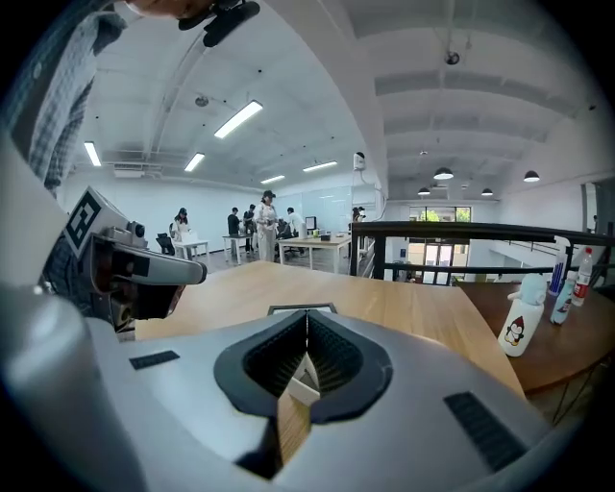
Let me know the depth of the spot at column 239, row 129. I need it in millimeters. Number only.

3068

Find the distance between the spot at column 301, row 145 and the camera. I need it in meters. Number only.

4.173

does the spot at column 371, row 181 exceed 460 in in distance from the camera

No.

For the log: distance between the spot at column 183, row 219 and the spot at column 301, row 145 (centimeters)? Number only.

411.0

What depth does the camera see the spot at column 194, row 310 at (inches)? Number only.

15.3

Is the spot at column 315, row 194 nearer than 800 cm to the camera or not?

Yes.

